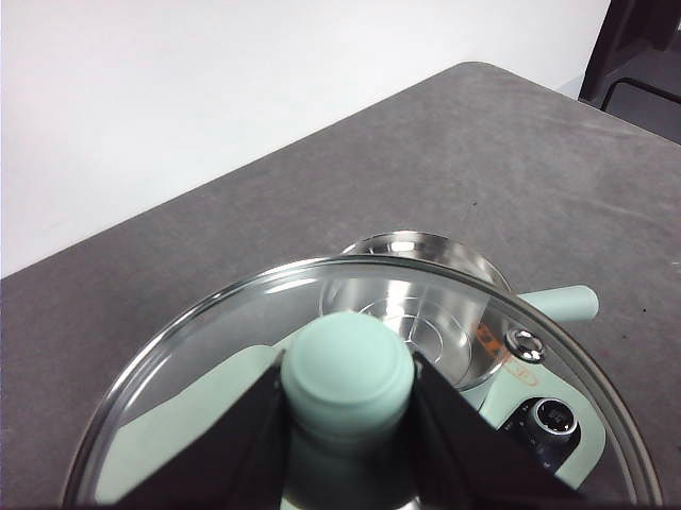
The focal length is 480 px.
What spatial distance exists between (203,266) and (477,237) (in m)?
0.35

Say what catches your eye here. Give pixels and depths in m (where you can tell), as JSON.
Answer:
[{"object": "small steamer", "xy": [419, 307], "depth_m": 0.178}, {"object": "glass lid", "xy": [192, 360]}]

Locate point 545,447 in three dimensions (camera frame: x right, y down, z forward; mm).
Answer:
(154, 152, 382)

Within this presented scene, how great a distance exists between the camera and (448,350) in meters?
0.17

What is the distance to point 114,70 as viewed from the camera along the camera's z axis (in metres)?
0.53

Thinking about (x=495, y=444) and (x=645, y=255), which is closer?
(x=495, y=444)

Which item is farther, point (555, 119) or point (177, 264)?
point (555, 119)

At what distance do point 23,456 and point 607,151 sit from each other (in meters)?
0.85

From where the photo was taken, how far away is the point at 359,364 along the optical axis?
10.6cm

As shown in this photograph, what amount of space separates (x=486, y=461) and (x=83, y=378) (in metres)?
0.51

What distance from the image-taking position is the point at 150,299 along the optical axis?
552 millimetres

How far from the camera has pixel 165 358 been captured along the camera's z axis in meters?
0.16

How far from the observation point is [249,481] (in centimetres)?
7.6

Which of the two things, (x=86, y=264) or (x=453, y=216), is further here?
(x=453, y=216)

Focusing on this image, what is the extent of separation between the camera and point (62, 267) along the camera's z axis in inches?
23.04

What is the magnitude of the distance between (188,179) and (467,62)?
61.4 cm

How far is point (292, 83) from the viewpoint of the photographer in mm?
706

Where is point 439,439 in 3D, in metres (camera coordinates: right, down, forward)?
(0.015, 0.031, 0.082)
